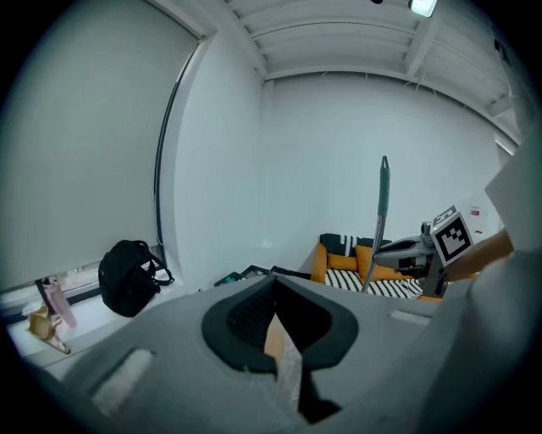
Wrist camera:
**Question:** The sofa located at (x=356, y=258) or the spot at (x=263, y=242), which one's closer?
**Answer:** The sofa located at (x=356, y=258)

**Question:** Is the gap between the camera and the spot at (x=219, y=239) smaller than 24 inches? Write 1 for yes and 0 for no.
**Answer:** 0

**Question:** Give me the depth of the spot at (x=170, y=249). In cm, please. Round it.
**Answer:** 76 centimetres

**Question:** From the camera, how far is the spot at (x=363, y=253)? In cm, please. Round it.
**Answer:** 103 centimetres

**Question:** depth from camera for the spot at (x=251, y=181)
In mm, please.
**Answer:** 1399 millimetres

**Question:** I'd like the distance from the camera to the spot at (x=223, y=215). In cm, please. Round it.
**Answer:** 107 centimetres

